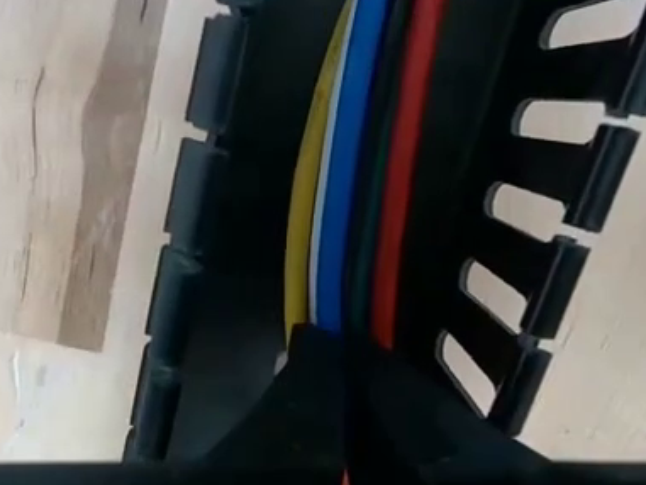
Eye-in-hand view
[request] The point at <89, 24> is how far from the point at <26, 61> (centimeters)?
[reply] 1.3 centimeters
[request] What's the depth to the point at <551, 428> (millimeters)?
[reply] 122 millimeters
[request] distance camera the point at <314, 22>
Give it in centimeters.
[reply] 9.9 centimeters
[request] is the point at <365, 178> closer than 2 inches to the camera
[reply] no
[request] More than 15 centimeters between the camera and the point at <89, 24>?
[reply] no
